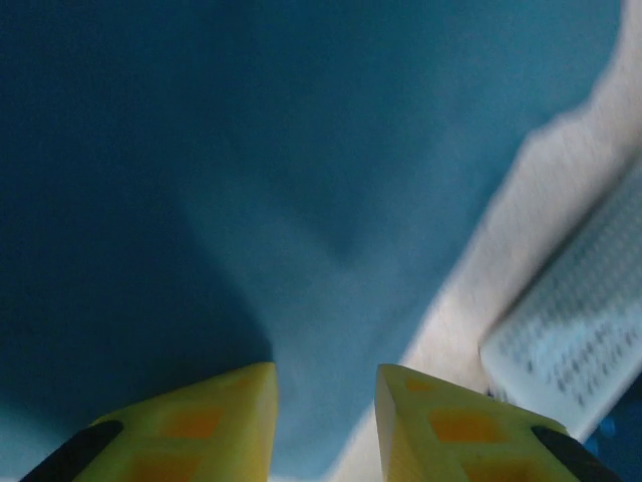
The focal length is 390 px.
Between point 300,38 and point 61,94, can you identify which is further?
point 300,38

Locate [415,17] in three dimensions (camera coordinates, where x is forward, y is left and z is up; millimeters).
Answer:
(119, -29, 68)

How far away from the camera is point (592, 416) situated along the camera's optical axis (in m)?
0.29

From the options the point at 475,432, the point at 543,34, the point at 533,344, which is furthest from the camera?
the point at 533,344

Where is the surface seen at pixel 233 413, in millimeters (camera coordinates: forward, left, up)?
(68, 15, -30)

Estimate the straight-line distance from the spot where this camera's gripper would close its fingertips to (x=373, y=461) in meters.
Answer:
0.31

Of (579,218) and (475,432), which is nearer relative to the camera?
(475,432)

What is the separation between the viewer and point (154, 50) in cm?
7.9

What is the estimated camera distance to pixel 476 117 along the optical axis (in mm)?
168

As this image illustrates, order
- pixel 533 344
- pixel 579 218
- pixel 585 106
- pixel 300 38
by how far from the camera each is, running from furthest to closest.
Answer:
pixel 579 218, pixel 533 344, pixel 585 106, pixel 300 38

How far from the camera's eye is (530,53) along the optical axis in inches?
7.08

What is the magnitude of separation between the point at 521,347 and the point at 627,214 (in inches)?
6.76

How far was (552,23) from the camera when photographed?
0.594 ft

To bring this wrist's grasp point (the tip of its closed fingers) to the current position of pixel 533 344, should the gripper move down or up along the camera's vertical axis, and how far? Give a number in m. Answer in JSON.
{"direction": "down", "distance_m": 0.061}

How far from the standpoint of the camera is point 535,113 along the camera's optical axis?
21.4cm

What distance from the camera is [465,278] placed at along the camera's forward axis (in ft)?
0.90

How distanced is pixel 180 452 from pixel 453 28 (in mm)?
146

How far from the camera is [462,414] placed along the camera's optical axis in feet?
0.23

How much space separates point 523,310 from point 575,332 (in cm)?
4.9

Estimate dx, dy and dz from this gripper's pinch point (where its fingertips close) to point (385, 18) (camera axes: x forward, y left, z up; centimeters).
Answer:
(1.8, -1.7, 9.8)

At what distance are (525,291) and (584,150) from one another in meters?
0.16

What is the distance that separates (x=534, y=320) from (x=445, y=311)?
0.14m

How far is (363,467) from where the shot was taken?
34.4 cm

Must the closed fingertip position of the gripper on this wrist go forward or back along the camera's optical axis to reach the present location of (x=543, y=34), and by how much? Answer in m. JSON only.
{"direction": "forward", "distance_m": 0.087}

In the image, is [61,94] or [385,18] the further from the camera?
[385,18]

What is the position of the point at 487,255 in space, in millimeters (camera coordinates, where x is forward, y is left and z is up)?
(279, -119, -11)

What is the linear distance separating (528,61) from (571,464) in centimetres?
18.3
